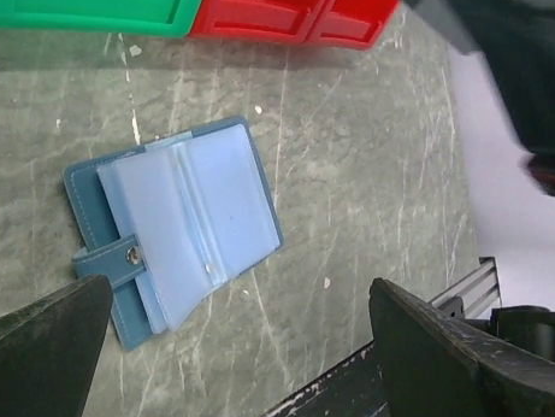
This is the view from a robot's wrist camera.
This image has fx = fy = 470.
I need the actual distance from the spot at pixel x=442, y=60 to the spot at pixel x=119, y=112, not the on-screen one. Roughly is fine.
~58 cm
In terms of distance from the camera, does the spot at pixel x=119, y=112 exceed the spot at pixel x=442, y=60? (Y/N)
N
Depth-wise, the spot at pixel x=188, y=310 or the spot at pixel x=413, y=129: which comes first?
The spot at pixel x=188, y=310 sits closer.
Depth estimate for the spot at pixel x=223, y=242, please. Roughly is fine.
Maybe 31 cm.
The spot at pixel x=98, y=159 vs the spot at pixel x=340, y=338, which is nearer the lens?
I'd say the spot at pixel x=98, y=159.
